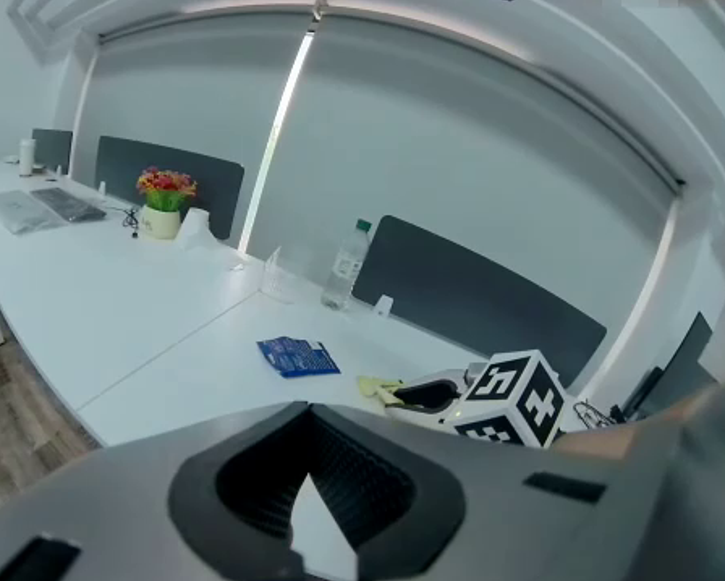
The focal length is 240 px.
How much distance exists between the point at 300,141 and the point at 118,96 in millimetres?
1310

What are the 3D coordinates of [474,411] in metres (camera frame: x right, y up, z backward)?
(0.095, -0.098, -0.188)

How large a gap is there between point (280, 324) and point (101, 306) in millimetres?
306

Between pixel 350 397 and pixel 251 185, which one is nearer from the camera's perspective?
pixel 350 397

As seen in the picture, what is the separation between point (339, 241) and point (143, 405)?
2.696 ft

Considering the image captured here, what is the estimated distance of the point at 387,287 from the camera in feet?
2.136

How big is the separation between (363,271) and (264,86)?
2.859ft

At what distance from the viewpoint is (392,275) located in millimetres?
640

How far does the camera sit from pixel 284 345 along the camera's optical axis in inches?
14.38

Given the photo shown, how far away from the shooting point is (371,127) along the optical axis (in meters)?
0.795

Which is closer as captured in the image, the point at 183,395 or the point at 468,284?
the point at 183,395

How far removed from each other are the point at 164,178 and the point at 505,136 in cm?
110.4

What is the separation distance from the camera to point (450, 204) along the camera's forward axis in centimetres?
85.0

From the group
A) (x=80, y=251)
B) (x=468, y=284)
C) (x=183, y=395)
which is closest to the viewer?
(x=183, y=395)

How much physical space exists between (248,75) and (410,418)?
126.4 centimetres

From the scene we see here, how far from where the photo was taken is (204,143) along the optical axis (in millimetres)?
838

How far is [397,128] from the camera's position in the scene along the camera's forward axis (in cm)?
79.1

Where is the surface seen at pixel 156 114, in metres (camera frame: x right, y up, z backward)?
(-0.999, 0.927, -0.793)

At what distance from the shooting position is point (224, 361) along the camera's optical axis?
0.942 feet

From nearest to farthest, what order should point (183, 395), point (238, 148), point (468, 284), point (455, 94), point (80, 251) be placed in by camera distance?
point (183, 395)
point (80, 251)
point (468, 284)
point (455, 94)
point (238, 148)

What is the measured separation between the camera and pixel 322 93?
765 millimetres

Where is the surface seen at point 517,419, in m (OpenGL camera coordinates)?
(0.119, -0.095, -0.164)

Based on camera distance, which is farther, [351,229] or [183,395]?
[351,229]
